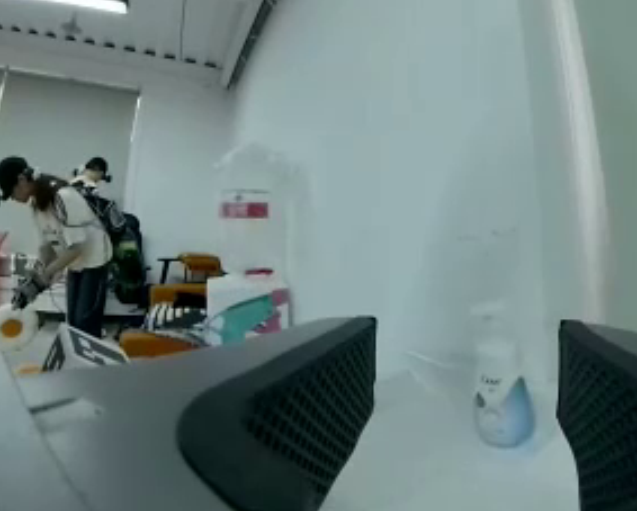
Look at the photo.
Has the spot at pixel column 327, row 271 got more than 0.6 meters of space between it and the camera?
yep

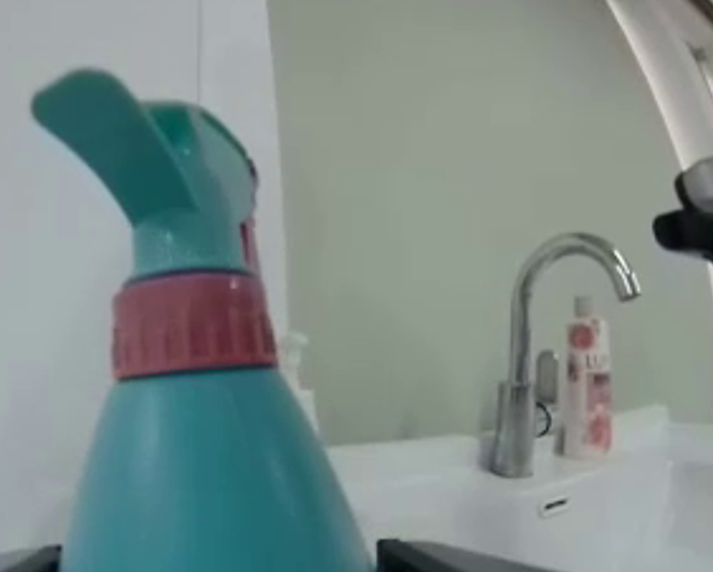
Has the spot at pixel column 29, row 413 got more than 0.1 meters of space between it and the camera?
yep

